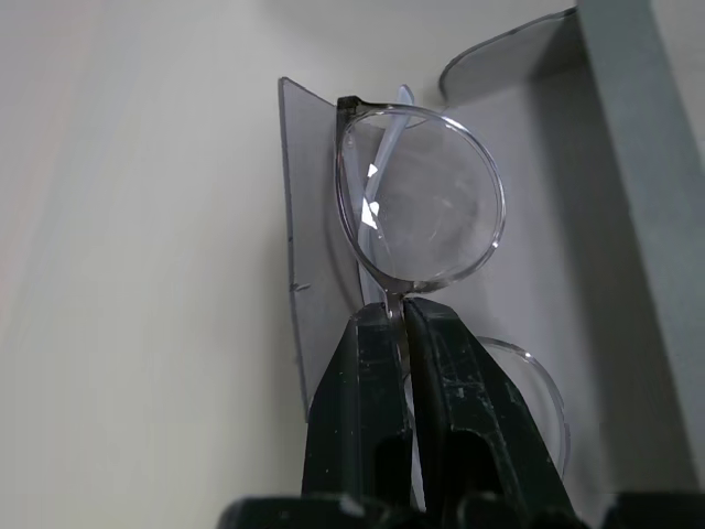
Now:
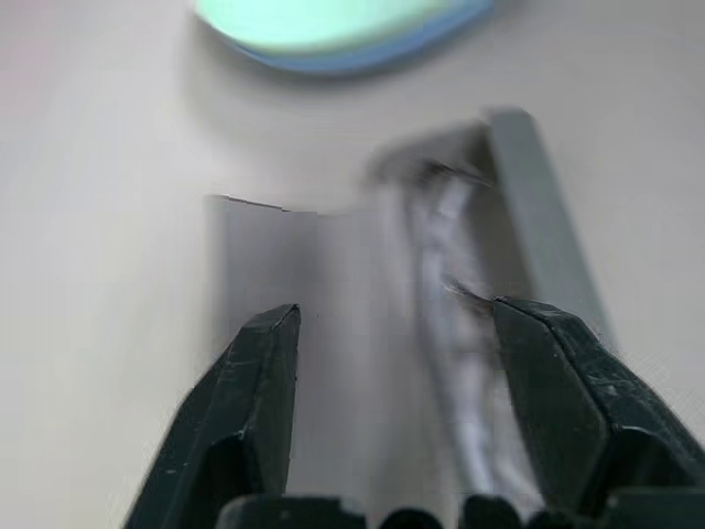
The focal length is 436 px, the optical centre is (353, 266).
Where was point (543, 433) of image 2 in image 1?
on the gripper
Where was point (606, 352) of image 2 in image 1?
on the gripper
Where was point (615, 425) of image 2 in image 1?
on the gripper
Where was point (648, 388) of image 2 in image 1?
on the gripper
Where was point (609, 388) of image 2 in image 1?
on the gripper
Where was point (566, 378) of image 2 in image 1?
on the gripper
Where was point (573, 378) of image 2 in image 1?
on the gripper
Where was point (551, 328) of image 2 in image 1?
on the gripper
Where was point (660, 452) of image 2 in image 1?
on the gripper
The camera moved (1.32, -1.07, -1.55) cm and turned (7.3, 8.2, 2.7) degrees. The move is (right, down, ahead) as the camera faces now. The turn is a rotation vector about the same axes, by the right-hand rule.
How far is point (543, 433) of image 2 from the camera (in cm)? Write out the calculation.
Same point in image 1: it moves with the camera, so can't triangulate
Depth ≈ 7.4 cm
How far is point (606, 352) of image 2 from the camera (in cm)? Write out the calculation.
Same point in image 1: it moves with the camera, so can't triangulate
Depth ≈ 7.1 cm
